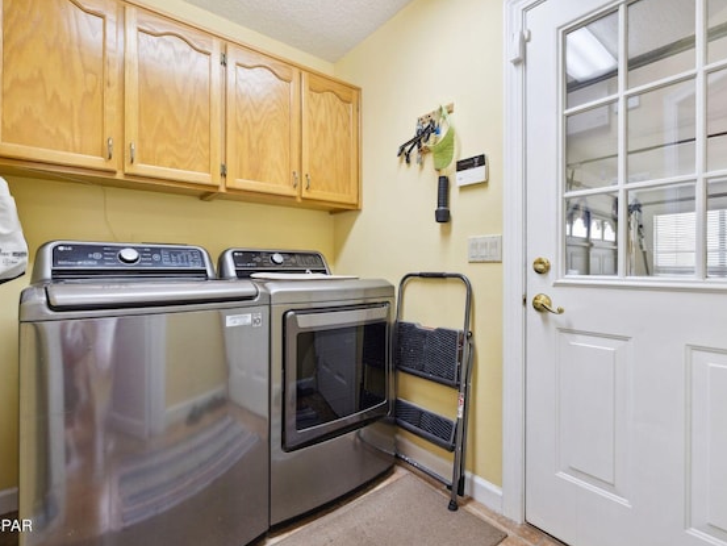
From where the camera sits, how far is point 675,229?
3.78ft

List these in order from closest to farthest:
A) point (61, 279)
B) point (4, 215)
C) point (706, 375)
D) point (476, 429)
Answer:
1. point (4, 215)
2. point (706, 375)
3. point (61, 279)
4. point (476, 429)

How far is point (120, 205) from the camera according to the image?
176cm

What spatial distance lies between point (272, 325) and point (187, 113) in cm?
110

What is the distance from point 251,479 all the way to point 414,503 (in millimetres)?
751

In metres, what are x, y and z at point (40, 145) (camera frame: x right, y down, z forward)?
(-1.26, -0.50, 1.33)

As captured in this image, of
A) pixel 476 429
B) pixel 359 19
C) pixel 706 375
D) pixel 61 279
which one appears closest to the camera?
pixel 706 375

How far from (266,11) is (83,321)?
1879 mm

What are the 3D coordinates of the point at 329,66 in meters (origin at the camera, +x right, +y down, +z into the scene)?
(-0.25, -1.47, 2.49)

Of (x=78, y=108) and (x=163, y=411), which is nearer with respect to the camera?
(x=163, y=411)

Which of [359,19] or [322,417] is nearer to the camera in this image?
[322,417]

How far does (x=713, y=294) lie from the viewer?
1.07 m

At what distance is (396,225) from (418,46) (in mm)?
967

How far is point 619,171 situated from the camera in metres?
1.26

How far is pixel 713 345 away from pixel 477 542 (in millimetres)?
1064

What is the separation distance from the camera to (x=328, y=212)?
8.29ft

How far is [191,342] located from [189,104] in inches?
45.5

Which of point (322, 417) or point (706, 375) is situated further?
point (322, 417)

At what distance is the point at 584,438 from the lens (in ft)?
4.38

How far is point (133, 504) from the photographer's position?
1.09m

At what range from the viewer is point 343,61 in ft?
7.92

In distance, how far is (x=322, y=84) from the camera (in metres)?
2.10

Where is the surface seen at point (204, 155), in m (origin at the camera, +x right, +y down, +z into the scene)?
(-0.78, -0.57, 1.69)
